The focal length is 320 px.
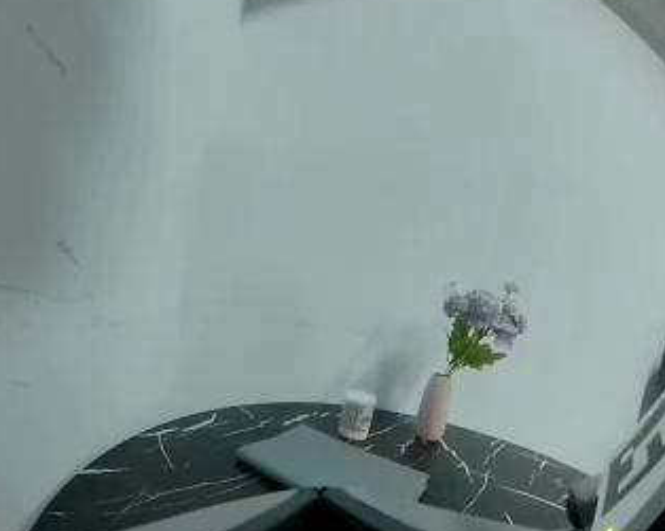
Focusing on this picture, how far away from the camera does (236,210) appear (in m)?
0.66

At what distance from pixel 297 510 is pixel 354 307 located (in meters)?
0.62

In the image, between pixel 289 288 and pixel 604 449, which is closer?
pixel 289 288

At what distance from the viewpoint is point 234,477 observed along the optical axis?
0.31m

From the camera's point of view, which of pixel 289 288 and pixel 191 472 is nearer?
pixel 191 472

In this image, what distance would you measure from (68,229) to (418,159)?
2.305ft

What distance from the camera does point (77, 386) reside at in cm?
25.8

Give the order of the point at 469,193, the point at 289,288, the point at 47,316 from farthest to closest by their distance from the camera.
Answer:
1. the point at 469,193
2. the point at 289,288
3. the point at 47,316

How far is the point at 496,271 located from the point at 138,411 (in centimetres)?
82.5

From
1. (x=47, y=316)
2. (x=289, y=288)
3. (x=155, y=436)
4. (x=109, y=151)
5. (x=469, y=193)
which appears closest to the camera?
(x=47, y=316)

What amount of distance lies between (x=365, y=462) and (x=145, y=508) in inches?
11.00

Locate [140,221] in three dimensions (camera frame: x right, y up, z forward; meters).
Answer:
(-0.257, 0.069, 0.400)

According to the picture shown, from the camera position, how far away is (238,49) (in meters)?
0.70

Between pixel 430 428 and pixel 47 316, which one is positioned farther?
pixel 430 428

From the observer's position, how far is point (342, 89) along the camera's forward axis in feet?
2.42

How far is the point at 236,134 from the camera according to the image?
0.68 metres

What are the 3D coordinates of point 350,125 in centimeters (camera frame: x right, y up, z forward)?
(4.2, 32.2, 73.0)

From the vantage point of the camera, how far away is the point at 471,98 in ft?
2.65

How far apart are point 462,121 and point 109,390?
3.051ft

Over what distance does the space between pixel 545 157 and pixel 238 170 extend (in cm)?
82.7

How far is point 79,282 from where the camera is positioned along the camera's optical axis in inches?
10.44

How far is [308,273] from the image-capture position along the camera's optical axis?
676 mm

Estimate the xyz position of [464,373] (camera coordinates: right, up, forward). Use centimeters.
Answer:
(31.7, -24.6, 69.4)
